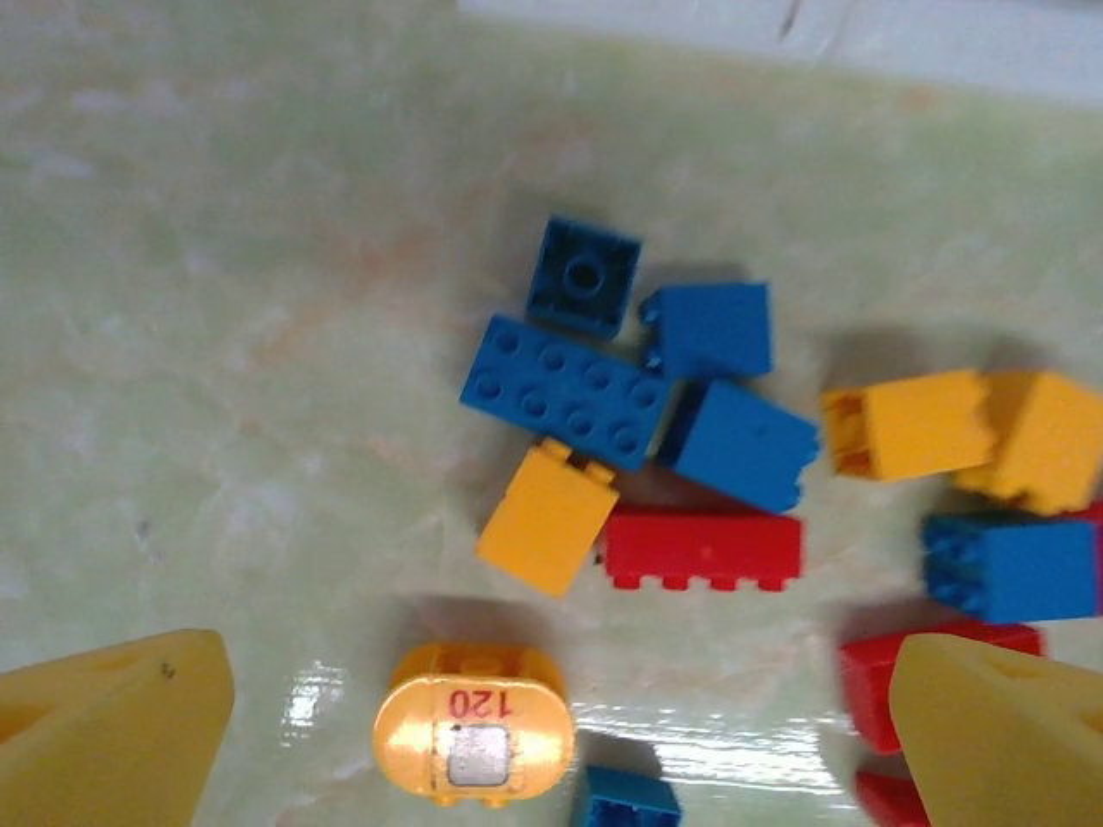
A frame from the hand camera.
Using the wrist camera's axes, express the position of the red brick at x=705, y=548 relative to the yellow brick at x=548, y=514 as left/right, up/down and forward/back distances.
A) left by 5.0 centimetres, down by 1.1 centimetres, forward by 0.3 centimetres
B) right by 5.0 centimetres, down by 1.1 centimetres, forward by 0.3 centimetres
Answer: B) right by 5.0 centimetres, down by 1.1 centimetres, forward by 0.3 centimetres
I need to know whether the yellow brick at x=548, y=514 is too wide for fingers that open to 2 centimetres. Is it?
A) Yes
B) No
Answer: A) Yes
